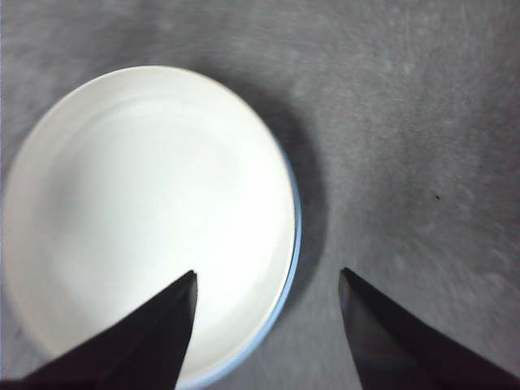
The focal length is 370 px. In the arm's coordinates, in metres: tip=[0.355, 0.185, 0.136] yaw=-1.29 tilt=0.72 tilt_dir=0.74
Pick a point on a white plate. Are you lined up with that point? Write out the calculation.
White plate: pixel (146, 219)
Going straight down, the gripper lands at: (330, 287)
Error right in the picture ≈ -0.123 m
Error up in the picture ≈ 0.044 m
Picture right, in the arm's axes = (cos(yaw), sin(yaw)) = (cos(-1.29), sin(-1.29)) = (0.277, -0.961)
Picture up, in the arm's axes = (-sin(yaw), cos(yaw)) = (0.961, 0.277)
Move = error right · picture right + error up · picture up = -0.123 · (0.277, -0.961) + 0.044 · (0.961, 0.277) = (0.008, 0.130) m
New position = tip + move = (0.355, 0.185) + (0.008, 0.130) = (0.363, 0.315) m
Length of the move = √(0.008² + 0.130²) = 0.130 m
Lined up (within 0.02 m)? 0.130 ≥ 0.02, so no
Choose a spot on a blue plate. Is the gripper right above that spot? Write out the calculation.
Blue plate: pixel (293, 236)
Going straight down, the gripper lands at: (330, 287)
Error right in the picture ≈ -0.013 m
Error up in the picture ≈ 0.026 m
Picture right, in the arm's axes = (cos(yaw), sin(yaw)) = (cos(-1.29), sin(-1.29)) = (0.277, -0.961)
Picture up, in the arm's axes = (-sin(yaw), cos(yaw)) = (0.961, 0.277)
Move = error right · picture right + error up · picture up = -0.013 · (0.277, -0.961) + 0.026 · (0.961, 0.277) = (0.021, 0.020) m
New position = tip + move = (0.355, 0.185) + (0.021, 0.020) = (0.376, 0.205) m
Length of the move = √(0.021² + 0.020²) = 0.029 m
Lined up (within 0.02 m)? 0.029 ≥ 0.02, so no
